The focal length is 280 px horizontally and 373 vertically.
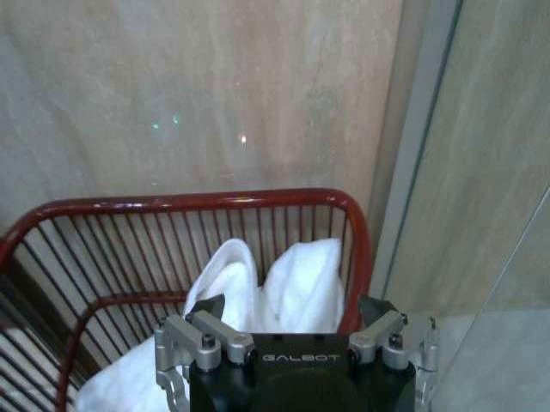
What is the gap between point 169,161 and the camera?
29.0cm

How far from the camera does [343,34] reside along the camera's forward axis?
0.232 m

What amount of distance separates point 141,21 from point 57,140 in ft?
0.444

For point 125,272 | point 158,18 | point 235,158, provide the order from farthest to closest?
1. point 125,272
2. point 235,158
3. point 158,18

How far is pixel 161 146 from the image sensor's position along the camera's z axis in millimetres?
281

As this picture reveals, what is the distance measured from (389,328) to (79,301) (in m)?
0.437

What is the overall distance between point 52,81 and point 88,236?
0.148m

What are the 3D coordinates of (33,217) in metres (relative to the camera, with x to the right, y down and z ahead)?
(-0.274, 0.003, 0.313)

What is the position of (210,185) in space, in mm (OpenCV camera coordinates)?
(-74, -23, 307)

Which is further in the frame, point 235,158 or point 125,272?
point 125,272

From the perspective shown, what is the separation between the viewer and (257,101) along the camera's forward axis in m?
0.260

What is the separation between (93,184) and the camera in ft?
0.995

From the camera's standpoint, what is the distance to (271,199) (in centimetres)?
30.6

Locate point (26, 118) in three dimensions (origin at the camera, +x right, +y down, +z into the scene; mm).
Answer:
(-238, -68, 264)

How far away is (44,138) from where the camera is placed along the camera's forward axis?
0.898 ft

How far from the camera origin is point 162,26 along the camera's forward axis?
0.225m

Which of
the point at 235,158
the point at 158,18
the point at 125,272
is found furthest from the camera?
the point at 125,272

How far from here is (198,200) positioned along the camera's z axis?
0.308 meters

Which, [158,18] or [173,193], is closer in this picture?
[158,18]

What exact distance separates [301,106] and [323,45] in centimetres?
4.5

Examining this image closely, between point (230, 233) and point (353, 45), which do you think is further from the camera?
point (230, 233)

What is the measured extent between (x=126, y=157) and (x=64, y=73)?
73 millimetres

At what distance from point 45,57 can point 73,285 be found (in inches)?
9.63
